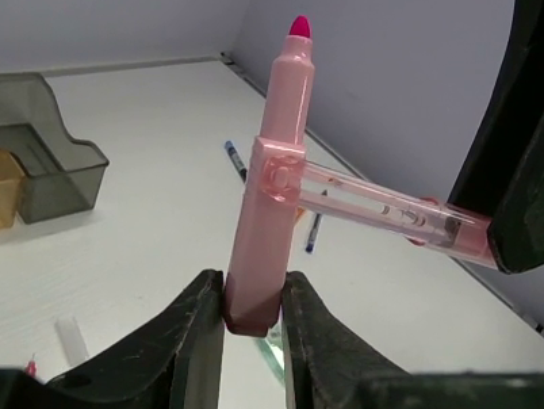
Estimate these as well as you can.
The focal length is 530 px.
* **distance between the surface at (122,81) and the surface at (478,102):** 49.7 cm.
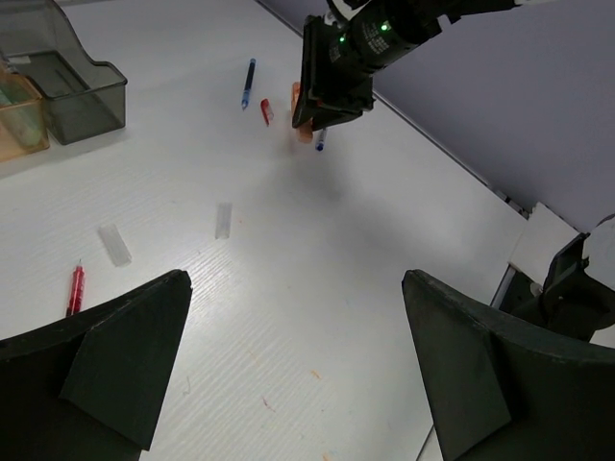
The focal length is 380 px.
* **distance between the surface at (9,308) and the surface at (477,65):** 68.2 cm.
